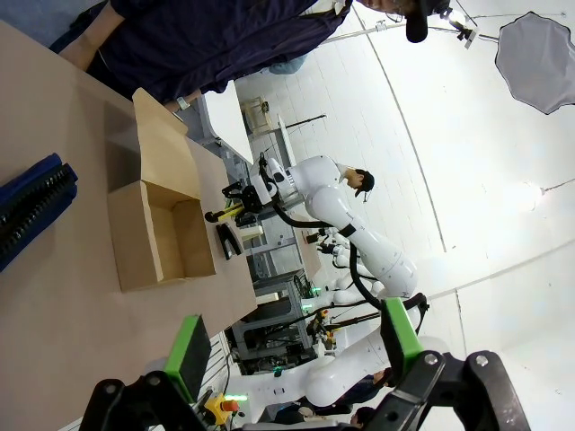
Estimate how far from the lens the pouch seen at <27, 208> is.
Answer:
28.5cm.
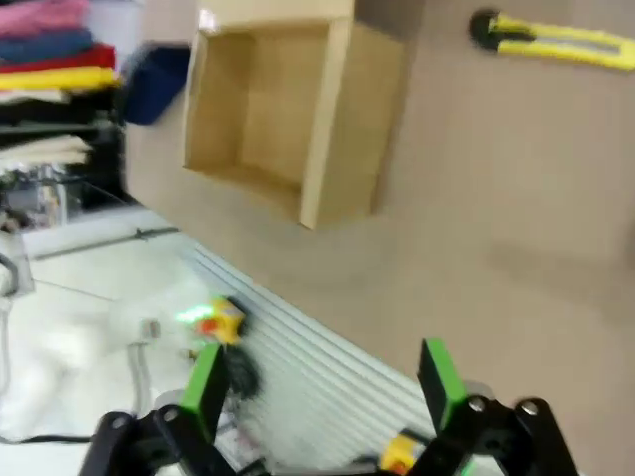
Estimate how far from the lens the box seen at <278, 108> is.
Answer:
43.0cm.
